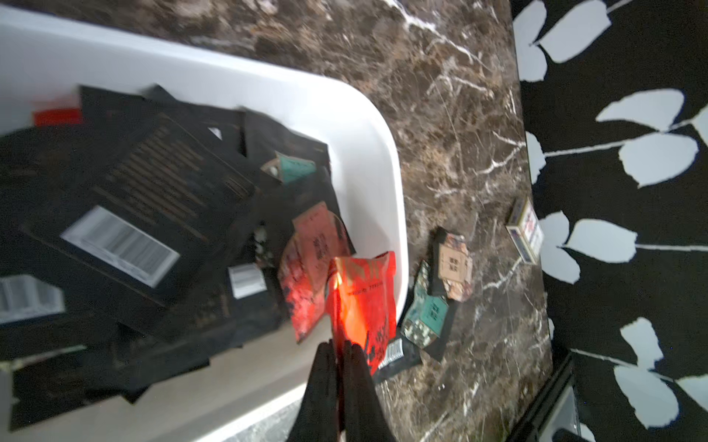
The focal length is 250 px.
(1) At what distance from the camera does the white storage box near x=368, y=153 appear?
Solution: 18.0 centimeters from the camera.
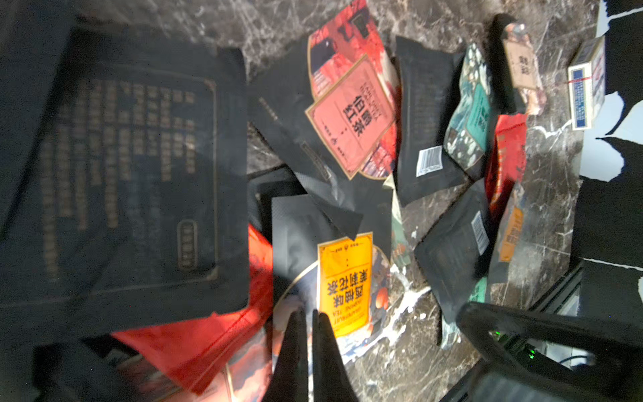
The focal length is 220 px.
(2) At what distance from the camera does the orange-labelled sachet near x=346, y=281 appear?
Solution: 11.4 centimeters from the camera.
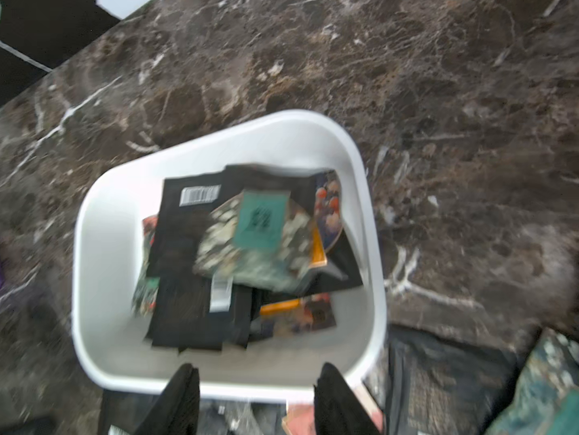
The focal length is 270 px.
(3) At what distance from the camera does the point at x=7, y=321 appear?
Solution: 32.4 centimeters from the camera.
